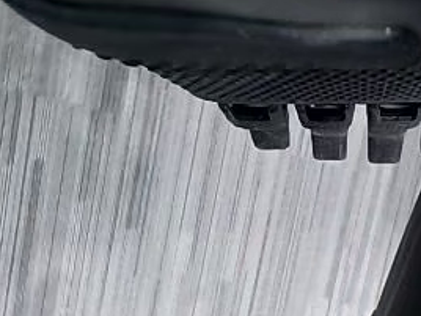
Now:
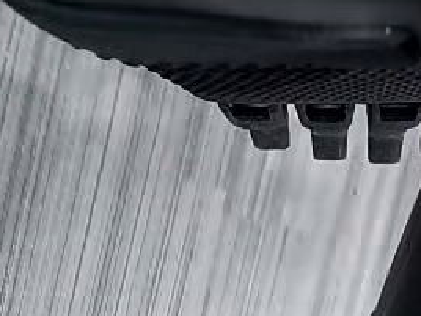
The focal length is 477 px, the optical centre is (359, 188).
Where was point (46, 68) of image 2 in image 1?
hidden
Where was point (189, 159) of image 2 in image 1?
hidden
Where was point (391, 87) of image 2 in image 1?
on the gripper
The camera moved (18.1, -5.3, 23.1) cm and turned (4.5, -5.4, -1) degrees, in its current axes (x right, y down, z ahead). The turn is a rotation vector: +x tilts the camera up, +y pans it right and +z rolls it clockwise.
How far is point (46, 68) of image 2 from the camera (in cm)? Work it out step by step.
Match in image 1: hidden, so can't triangulate
Depth ≈ 54.7 cm
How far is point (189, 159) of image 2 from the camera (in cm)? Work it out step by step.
Match in image 1: hidden, so can't triangulate
Depth ≈ 69.5 cm
